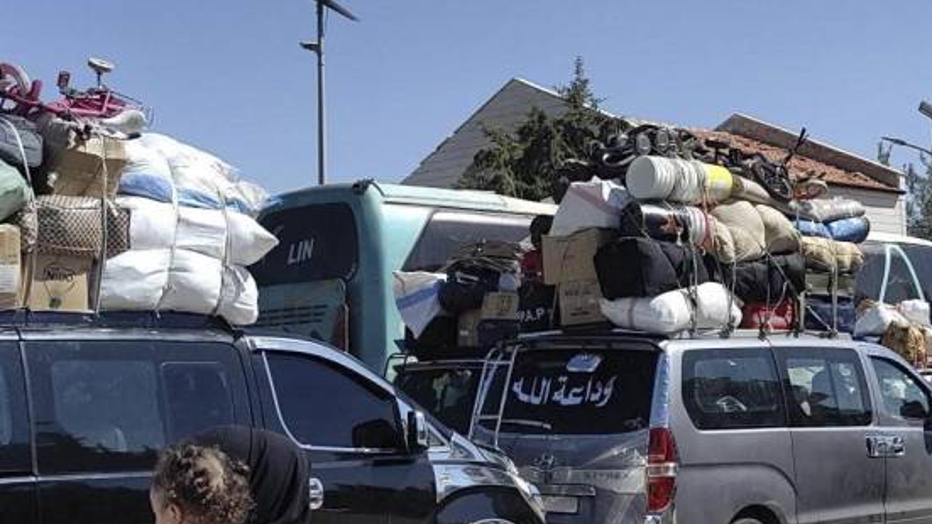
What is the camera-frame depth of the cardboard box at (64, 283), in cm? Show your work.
Edge pixels: (24, 280), (94, 280)
True size parallel to the image plane ≈ 34.5 cm
Size in the image = 94 − 24 = 70 px
Focal length ≈ 1540 px
Depth = focal length × true size ÷ size in the image = 1540 × 34.5 ÷ 70 = 759.0 cm
